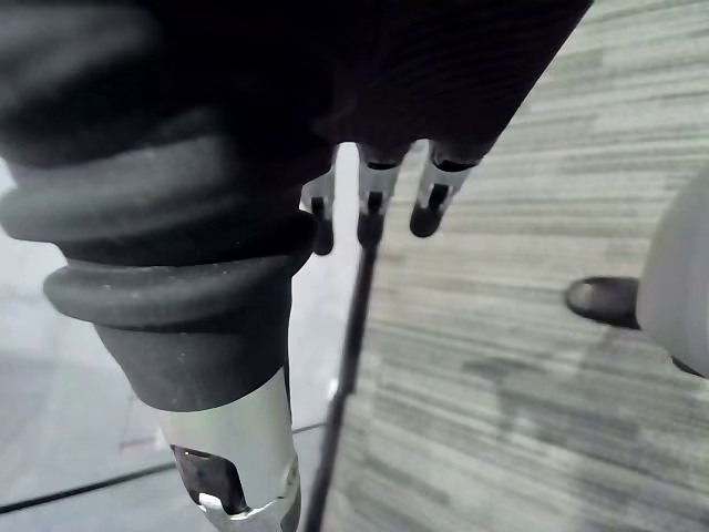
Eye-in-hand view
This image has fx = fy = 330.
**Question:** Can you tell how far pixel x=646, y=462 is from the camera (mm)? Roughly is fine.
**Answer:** 457mm

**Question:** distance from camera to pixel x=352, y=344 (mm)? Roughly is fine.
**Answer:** 711mm

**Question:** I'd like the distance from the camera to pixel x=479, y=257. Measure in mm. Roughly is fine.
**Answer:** 619mm

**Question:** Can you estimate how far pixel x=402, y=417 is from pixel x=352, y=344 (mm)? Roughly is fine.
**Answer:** 173mm

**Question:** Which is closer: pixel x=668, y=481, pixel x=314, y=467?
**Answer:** pixel x=668, y=481

